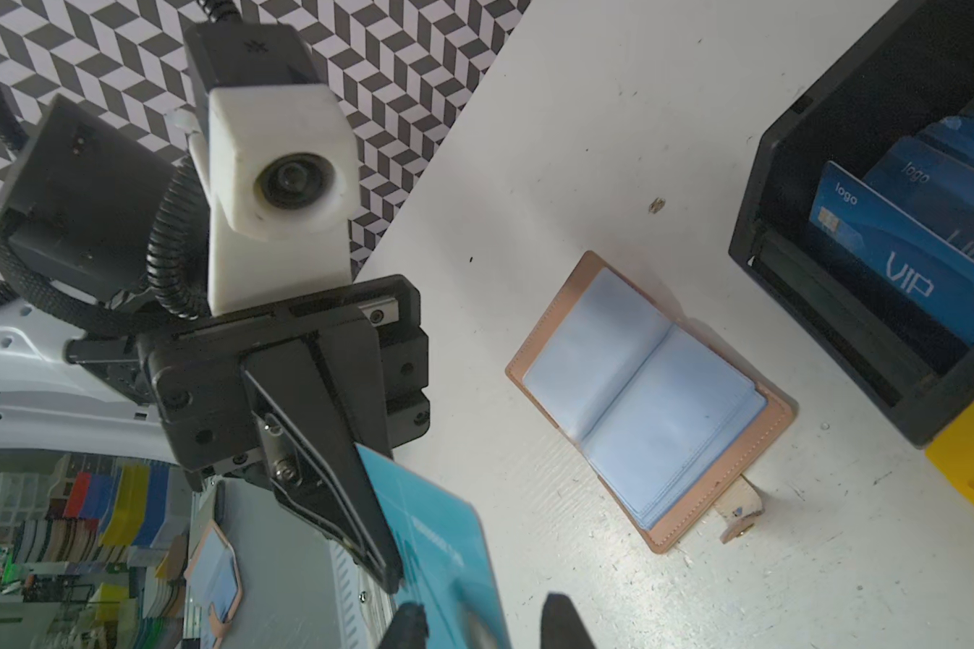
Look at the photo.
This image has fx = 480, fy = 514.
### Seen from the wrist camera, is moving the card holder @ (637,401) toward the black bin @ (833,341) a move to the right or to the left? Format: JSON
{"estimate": "right"}

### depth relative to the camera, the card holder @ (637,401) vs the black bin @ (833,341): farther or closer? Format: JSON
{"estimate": "farther"}

